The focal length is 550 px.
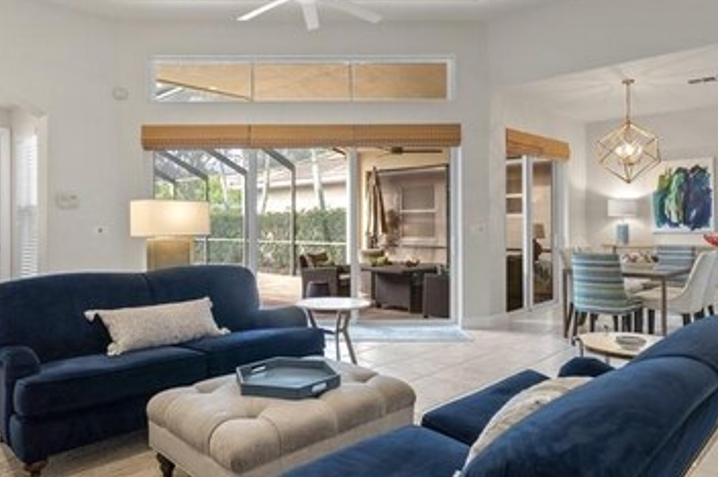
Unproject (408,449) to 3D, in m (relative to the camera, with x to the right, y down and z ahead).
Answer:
(0.16, 0.71, 1.88)

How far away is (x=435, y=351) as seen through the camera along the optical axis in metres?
5.37

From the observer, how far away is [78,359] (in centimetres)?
308

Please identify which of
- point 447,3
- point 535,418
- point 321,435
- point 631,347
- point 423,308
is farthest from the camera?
point 423,308

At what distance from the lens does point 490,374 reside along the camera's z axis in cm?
459

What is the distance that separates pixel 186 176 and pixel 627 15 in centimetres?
497

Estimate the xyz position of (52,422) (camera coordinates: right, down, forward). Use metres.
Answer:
(-1.50, 0.90, 2.68)

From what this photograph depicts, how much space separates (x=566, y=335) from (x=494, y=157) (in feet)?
6.98

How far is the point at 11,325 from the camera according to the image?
9.86ft

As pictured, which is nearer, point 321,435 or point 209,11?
point 321,435

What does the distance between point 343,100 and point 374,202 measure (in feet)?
6.04

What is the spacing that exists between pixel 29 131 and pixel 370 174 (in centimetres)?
463

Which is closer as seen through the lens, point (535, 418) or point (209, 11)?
point (535, 418)

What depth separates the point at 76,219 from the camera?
5.88 meters

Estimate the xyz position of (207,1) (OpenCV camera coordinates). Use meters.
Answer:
(-1.57, -2.44, 5.59)

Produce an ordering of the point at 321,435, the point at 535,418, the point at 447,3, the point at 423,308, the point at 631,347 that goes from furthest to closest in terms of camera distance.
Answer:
1. the point at 423,308
2. the point at 447,3
3. the point at 631,347
4. the point at 321,435
5. the point at 535,418

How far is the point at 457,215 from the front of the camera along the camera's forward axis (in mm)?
6479

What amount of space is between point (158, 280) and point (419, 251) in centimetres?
457

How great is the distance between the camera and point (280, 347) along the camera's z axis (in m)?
3.64

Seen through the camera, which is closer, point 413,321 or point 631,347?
point 631,347

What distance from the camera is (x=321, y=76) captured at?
6296 mm

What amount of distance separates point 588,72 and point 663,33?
30.6 inches

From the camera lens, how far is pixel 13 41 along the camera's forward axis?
17.7 ft
